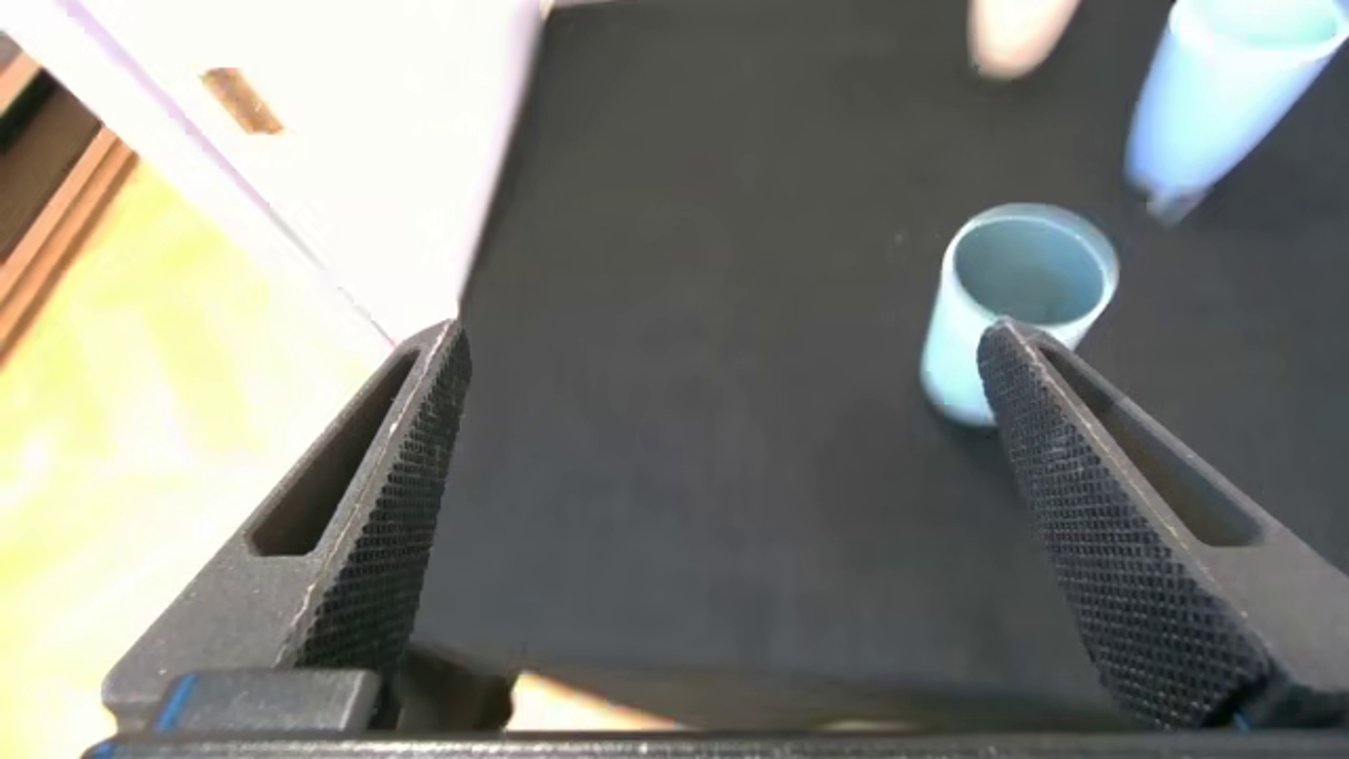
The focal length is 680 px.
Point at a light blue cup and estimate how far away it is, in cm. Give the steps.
Location: (1027, 262)
Edge pixels: (921, 383), (1084, 221)
Apparent size = √((1084 − 921)² + (383 − 221)²) = 230 px
Real size ≈ 11.6 cm
Depth = focal length × real size / apparent size = 680 × 11.6 / 230 = 34.3 cm
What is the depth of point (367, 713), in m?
0.063
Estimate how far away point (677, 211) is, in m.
0.506
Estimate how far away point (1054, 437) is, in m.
0.100
